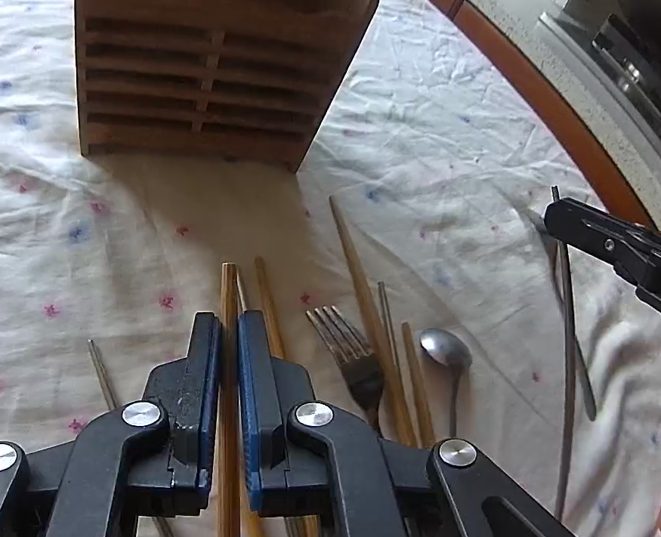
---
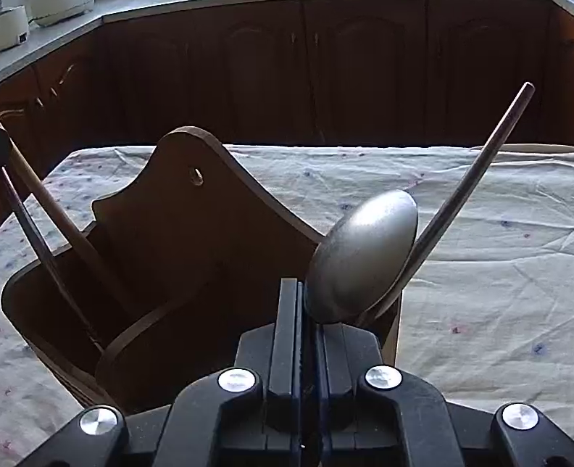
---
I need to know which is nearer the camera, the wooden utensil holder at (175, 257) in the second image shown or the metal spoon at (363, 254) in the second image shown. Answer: metal spoon
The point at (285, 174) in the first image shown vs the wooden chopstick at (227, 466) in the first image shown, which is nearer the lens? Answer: wooden chopstick at (227, 466) in the first image shown
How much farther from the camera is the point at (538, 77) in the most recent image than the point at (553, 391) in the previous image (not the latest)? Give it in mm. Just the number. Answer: 778
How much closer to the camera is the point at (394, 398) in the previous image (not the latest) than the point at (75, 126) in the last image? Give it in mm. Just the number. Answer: 1050
